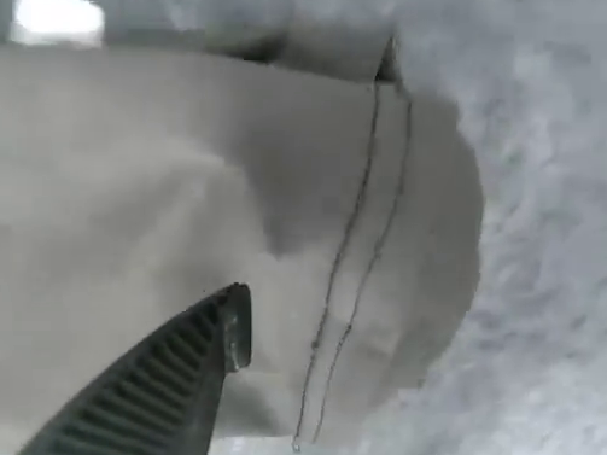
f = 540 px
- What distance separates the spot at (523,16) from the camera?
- Estimated at 5.8 inches.
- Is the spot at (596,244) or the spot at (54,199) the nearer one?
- It looks like the spot at (54,199) is nearer.
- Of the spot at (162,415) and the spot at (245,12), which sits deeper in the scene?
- The farther one is the spot at (245,12).
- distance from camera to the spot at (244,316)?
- It's roughly 5.0 inches from the lens.
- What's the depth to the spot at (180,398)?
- That's 3.7 inches.
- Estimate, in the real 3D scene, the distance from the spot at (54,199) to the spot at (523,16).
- Straight line: 5.4 inches.
